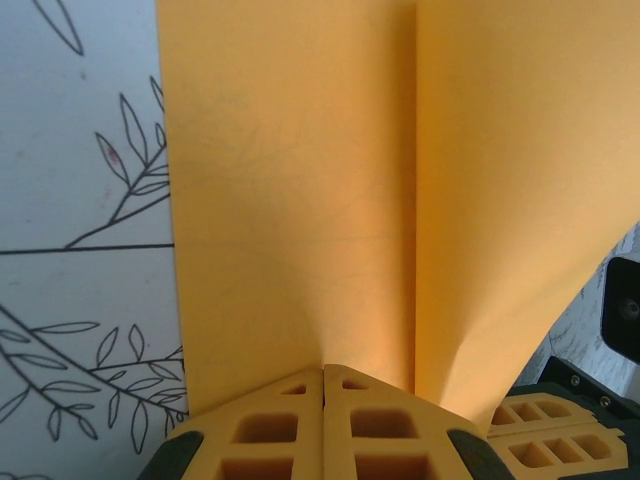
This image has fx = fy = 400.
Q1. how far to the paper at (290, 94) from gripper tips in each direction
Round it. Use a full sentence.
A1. I can touch the paper at (290, 94) with my fingertips by moving 0.01 metres to the left, 0.07 metres up and 0.00 metres forward.

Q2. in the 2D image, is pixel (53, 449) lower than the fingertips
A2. Yes.

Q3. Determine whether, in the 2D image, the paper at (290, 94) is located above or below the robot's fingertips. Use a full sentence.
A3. The paper at (290, 94) appears above the robot's fingertips in the 2D image.

